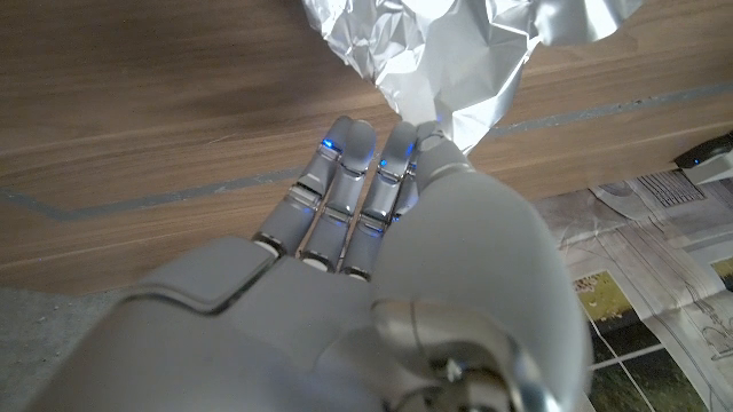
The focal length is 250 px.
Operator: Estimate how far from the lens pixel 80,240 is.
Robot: 12.1 in
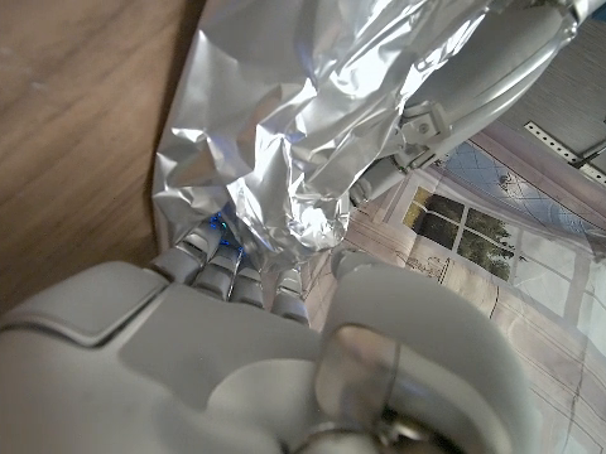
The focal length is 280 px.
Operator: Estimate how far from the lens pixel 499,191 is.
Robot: 35.3 in
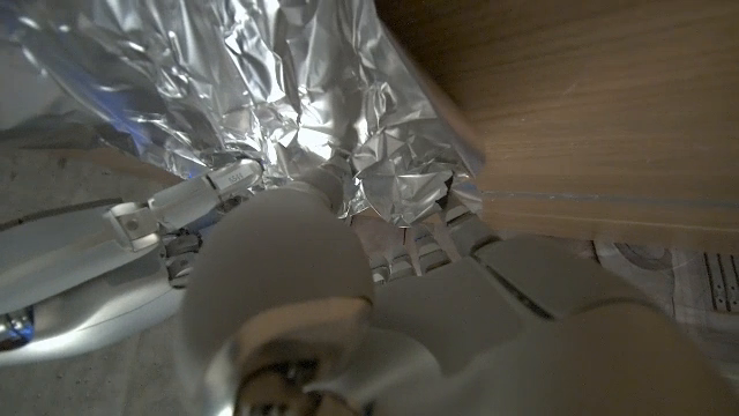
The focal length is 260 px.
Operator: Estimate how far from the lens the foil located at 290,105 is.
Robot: 5.1 in
